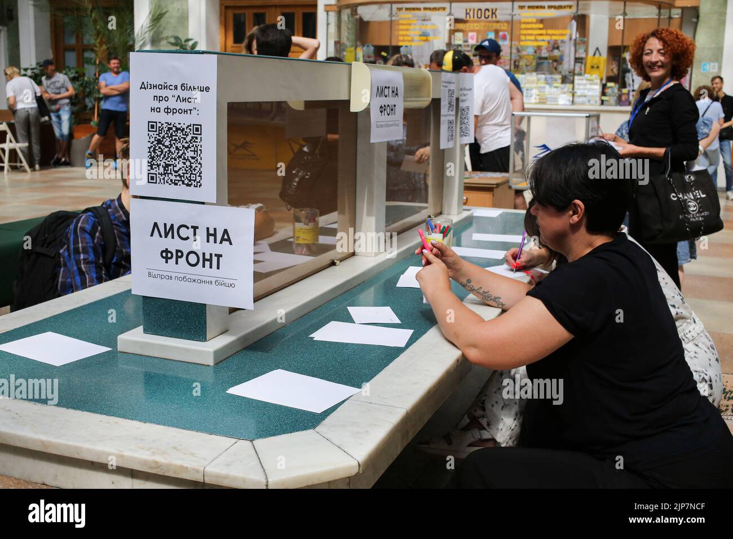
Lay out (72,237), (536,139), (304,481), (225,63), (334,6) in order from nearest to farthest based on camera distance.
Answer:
(304,481) < (225,63) < (72,237) < (536,139) < (334,6)

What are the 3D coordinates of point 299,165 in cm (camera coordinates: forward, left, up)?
(292, 25, 38)

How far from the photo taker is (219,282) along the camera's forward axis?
2.08 m

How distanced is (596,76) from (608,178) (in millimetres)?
12077

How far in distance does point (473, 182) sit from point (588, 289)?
409 cm

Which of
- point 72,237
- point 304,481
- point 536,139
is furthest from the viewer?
point 536,139

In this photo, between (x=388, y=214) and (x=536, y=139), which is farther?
(x=536, y=139)

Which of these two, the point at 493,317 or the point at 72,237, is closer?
the point at 493,317

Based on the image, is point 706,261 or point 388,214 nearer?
point 388,214

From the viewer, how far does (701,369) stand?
8.71 ft

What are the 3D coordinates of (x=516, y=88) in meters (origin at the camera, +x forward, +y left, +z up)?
(7.57, -1.44, 1.73)

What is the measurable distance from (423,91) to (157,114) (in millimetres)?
1833

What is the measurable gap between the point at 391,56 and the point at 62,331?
12.0m

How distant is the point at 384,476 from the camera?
128 inches

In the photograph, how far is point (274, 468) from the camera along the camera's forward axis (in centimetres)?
159

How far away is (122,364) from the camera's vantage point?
7.07ft

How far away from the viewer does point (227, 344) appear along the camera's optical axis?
2207 millimetres

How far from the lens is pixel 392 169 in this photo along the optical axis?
12.2ft

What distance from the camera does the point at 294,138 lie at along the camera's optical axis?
109 inches

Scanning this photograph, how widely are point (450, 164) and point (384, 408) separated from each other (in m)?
2.74

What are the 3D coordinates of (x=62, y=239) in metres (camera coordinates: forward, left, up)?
(3.53, 1.35, 0.13)

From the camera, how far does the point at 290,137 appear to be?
108 inches

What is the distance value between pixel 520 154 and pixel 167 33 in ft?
37.7
